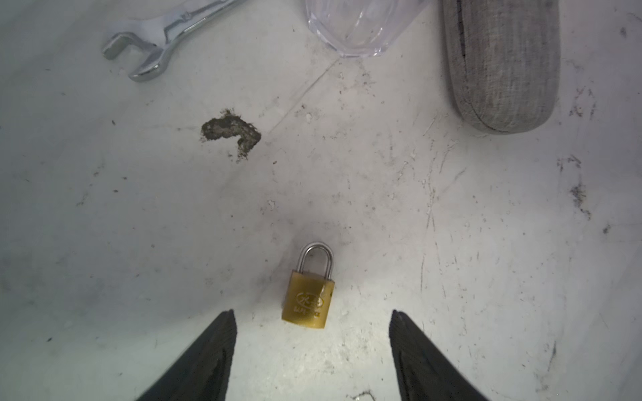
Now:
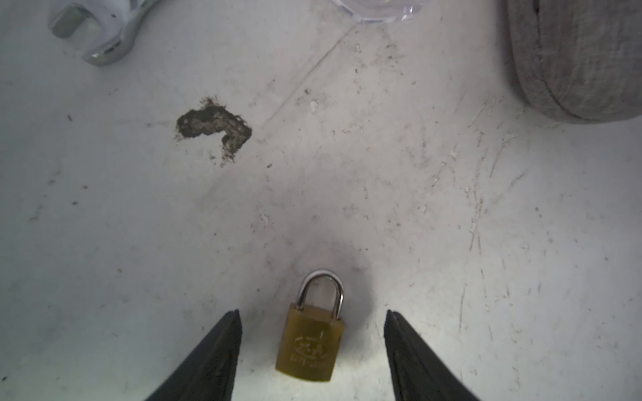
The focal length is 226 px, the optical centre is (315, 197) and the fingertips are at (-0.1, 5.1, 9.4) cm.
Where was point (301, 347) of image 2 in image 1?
[302, 300]
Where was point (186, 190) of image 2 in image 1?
[208, 181]
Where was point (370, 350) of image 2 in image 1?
[354, 307]
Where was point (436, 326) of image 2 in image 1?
[404, 287]
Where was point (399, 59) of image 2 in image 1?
[371, 84]
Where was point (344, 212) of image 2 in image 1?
[332, 199]
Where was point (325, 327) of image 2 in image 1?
[320, 285]
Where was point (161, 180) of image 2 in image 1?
[188, 173]
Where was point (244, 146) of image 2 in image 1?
[255, 147]
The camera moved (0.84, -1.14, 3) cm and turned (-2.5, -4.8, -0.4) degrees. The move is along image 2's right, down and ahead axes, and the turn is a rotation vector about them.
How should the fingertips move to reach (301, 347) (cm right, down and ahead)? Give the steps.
Same point in image 1: (302, 300)
Lens distortion: small
Without the rotation = (302, 300) rotated by (2.5, 4.8, 0.4) degrees = (320, 288)
Disparity in y = 288 - 347 = -59 px
Pixels from centre = 288 - 197 = 91 px
Depth = (focal length * move down - pixels from centre * move ahead) / disparity = (226 * (-1.14) - 91 * 3) / (-59) = (-257.64 - 273) / (-59) = -530.64 / (-59) = 9.0 cm
Right of the camera ~ -0.6 cm
Down from the camera ~ 5.6 cm
From the fingertips = (right, down, depth) - fingertips = (-0.6, 5.6, 9.0) - (-0.1, 5.1, 9.4) = (-0.5, 0.5, -0.4) cm
Between the fingers? yes
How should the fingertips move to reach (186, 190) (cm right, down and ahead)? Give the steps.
Same point in image 1: (208, 181)
Lens distortion: small
Without the rotation = (208, 181) rotated by (2.5, 4.8, 0.4) degrees = (230, 171)
Disparity in x = 230 - 186 = 44 px
Pixels from centre = 230 - 315 = -85 px
Depth = (focal length * move right - pixels from centre * move ahead) / disparity = (226 * 0.84 - (-85) * 3) / 44 = (189.84 - (-255)) / 44 = 444.84 / 44 = 10.1 cm
Right of the camera = (x - centre x) * depth / focal length = (186 - 315) * 10.1 / 226 = -5.8 cm
Down from the camera = (y - centre y) * depth / focal length = (190 - 197) * 10.1 / 226 = -0.3 cm
From the fingertips = (right, down, depth) - fingertips = (-5.8, -0.3, 10.1) - (-0.1, 5.1, 9.4) = (-5.7, -5.4, 0.7) cm
Between the fingers? no
